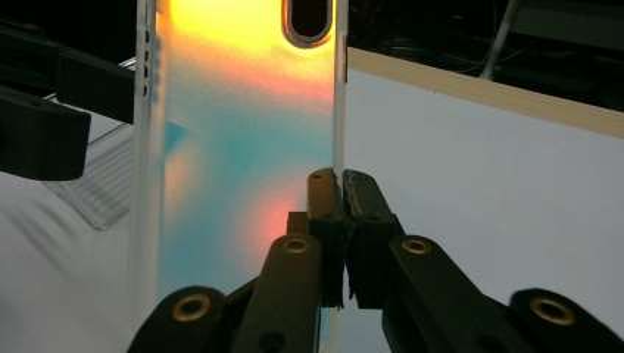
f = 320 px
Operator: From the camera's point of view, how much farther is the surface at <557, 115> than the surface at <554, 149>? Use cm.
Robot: 7.2 cm
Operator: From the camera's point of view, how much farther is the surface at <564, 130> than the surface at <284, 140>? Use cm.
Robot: 22.5 cm
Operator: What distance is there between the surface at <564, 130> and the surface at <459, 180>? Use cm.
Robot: 13.8 cm
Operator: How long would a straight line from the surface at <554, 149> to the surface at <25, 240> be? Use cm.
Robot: 46.9 cm
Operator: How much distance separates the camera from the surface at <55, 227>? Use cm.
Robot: 26.5 cm
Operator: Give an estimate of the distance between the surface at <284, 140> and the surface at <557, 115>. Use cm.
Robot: 41.1 cm
